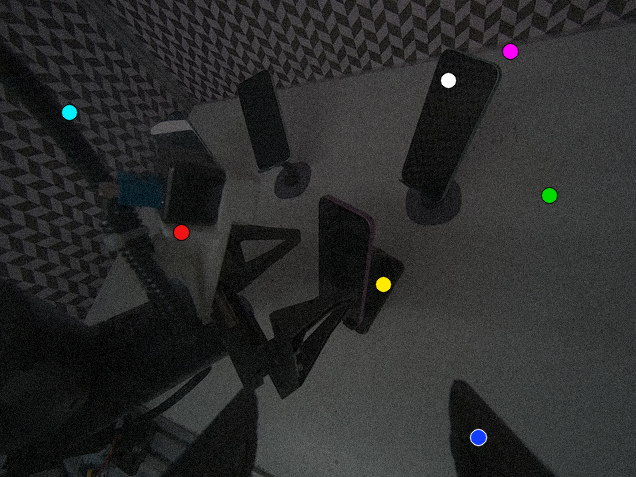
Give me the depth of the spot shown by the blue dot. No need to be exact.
6 cm
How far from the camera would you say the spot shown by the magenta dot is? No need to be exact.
45 cm
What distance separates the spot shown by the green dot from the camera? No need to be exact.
33 cm
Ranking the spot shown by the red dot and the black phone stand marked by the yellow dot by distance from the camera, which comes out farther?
the black phone stand marked by the yellow dot
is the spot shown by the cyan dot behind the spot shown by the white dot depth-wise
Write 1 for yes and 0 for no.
1
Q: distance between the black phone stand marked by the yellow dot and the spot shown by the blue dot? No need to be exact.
32 cm
